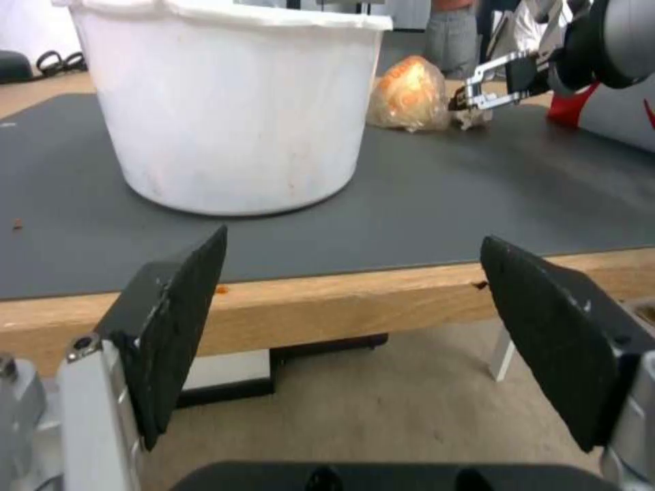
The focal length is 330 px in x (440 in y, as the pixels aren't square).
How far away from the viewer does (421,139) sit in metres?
0.377

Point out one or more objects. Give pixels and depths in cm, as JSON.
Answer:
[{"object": "bowl", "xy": [233, 108], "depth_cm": 17.8}]

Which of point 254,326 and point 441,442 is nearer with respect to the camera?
point 254,326

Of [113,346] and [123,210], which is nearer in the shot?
[113,346]

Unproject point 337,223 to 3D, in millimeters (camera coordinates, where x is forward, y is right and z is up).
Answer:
(219, 7, 11)

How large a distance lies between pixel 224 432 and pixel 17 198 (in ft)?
2.931

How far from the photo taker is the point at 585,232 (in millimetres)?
229

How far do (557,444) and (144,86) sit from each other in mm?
1299

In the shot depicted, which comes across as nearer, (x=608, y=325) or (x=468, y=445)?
(x=608, y=325)

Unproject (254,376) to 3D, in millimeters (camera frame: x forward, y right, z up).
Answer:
(1077, -235, -321)

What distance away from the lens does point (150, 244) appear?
7.46 inches

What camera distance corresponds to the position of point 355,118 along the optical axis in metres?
0.230

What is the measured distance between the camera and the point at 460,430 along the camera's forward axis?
1043 mm

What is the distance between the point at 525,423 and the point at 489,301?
1.127 meters

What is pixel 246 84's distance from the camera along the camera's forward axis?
17.3 cm

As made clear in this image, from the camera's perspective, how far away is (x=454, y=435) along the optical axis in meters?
1.031

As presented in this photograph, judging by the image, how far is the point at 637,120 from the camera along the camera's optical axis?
0.385 meters

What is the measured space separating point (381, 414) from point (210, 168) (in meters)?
1.006
